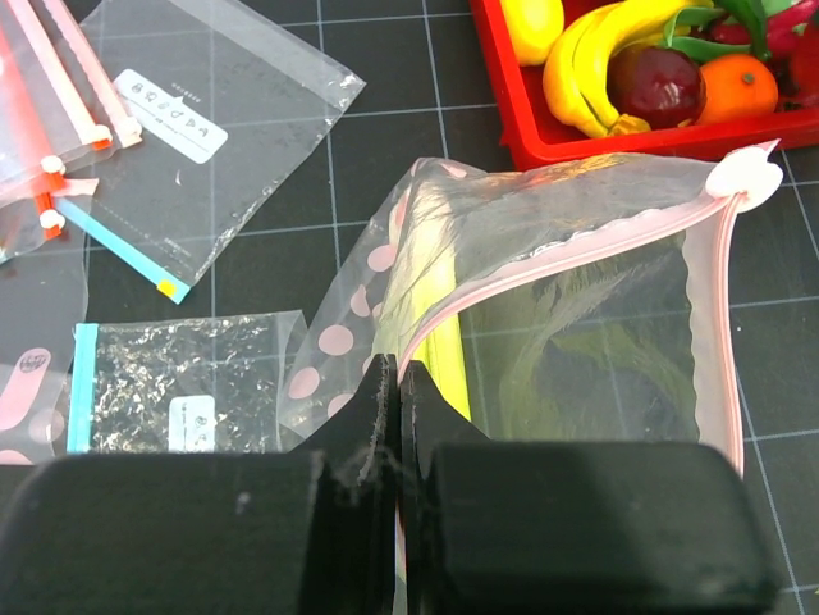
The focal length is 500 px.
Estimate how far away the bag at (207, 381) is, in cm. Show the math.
Physical span ≈ 16.0 cm
Edges: (73, 381), (282, 381)
Span in pixels = 282 - 73 = 209 px
Depth = focal length * physical span / span in pixels = 500 * 16.0 / 209 = 38.3 cm
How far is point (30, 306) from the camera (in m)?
0.398
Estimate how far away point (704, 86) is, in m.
0.409
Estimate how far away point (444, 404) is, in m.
0.105
